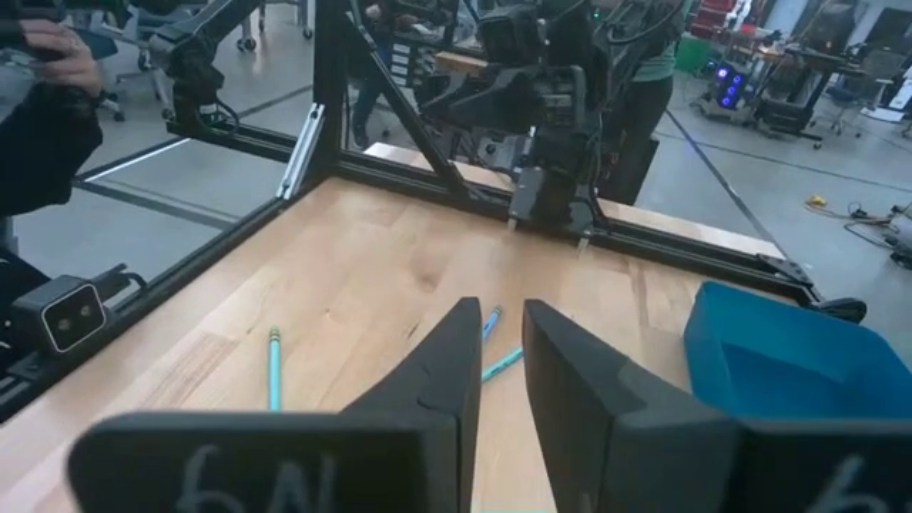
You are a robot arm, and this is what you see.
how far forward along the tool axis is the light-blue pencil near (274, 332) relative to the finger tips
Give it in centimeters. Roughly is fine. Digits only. 27
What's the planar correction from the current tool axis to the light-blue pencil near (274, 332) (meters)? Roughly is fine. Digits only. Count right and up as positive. [-0.18, -0.16]
